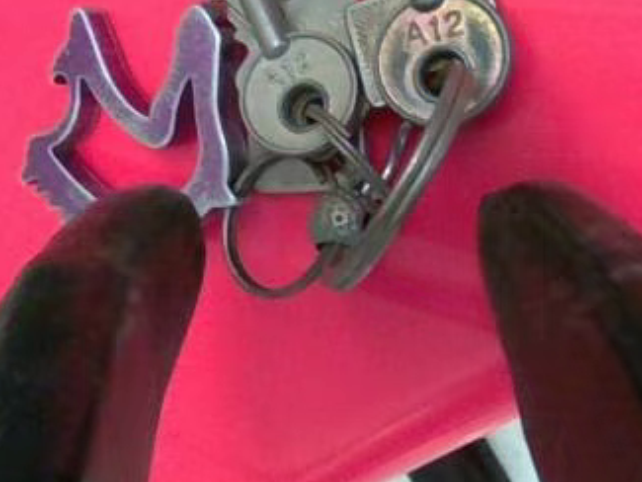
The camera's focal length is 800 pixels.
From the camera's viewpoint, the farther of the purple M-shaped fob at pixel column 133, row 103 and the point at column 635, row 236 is the purple M-shaped fob at pixel column 133, row 103.
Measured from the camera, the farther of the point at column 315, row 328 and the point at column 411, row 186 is the point at column 315, row 328.
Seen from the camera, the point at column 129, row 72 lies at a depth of 15.3 cm.
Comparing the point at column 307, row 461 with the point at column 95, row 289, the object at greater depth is the point at column 307, row 461.
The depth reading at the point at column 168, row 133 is 14.1 cm.
